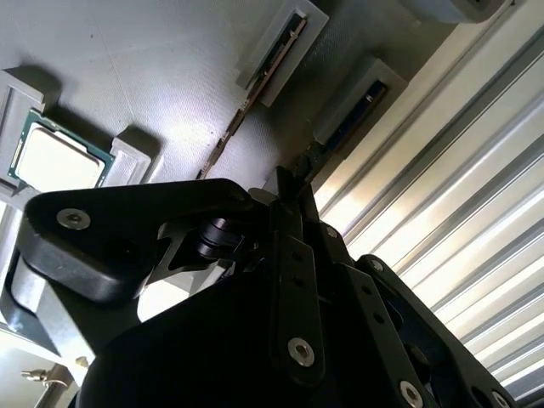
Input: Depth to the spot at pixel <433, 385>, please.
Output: 3.3 inches
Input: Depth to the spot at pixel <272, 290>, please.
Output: 3.0 inches
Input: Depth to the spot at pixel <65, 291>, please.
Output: 2.7 inches
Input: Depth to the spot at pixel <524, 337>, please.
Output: 8.7 inches
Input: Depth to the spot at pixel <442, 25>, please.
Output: 5.0 inches
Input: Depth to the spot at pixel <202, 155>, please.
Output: 6.1 inches
